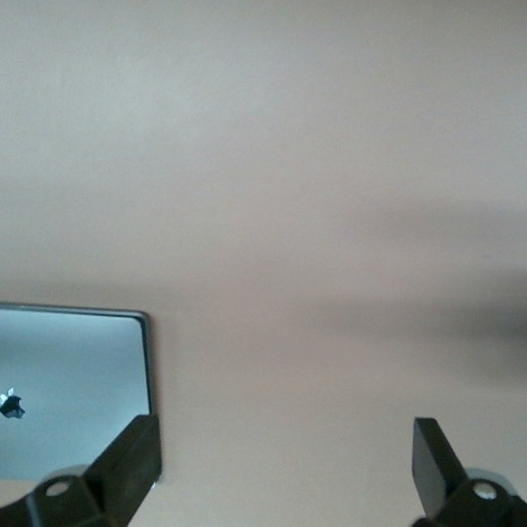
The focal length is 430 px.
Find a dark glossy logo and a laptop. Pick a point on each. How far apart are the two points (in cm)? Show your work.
Dark glossy logo: at (7, 402), depth ~ 45.8 cm
Laptop: at (54, 379), depth ~ 44.9 cm
Difference in the image plane ~ 6.3 cm
Depth difference = 45.8 - 44.9 = 0.9 cm
Distance = sqrt(difference in the image plane**2 + depth difference**2) = sqrt(6.3**2 + 0.9**2) = 6.4 cm
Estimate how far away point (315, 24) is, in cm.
36.1
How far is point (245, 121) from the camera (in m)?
0.384
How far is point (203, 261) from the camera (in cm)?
41.9
